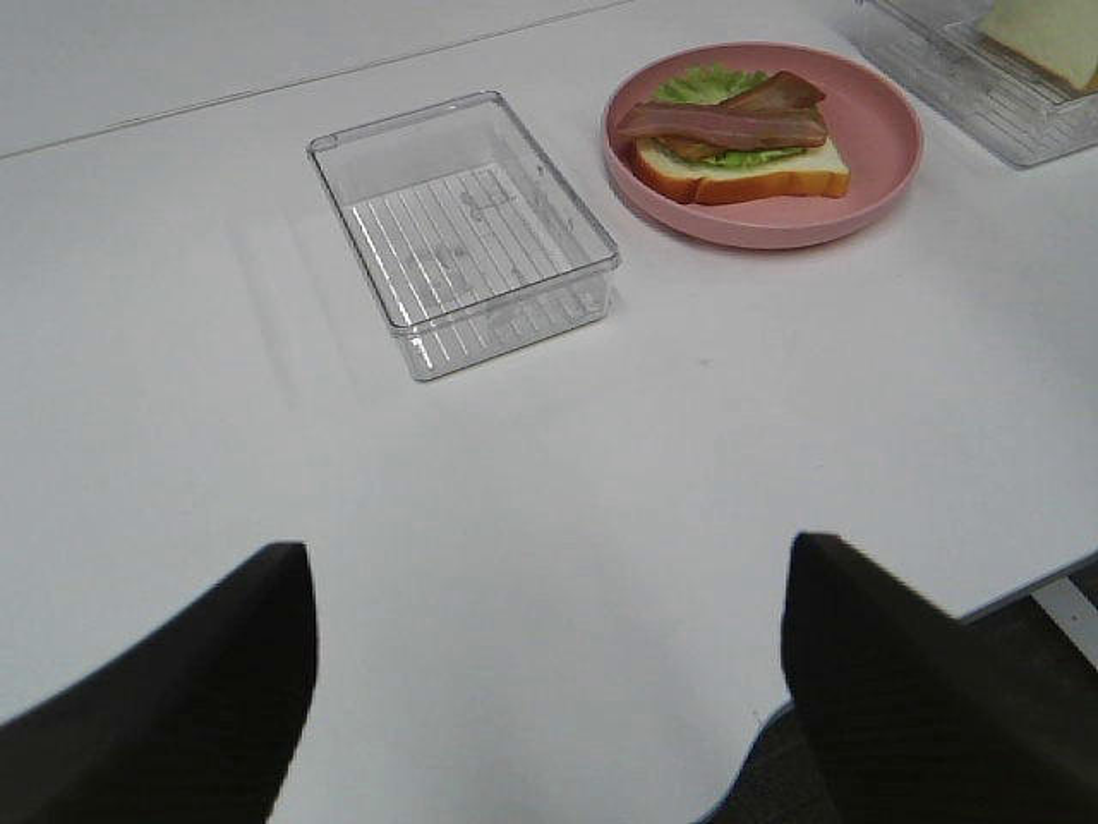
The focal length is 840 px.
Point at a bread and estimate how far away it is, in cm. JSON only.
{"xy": [814, 172], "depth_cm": 54.5}
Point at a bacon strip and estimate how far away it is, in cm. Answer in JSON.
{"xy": [726, 127], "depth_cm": 56.2}
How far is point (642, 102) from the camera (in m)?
0.619
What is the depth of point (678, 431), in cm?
44.3
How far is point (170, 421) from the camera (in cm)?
46.0
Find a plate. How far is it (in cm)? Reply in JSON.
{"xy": [870, 119], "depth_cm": 58.9}
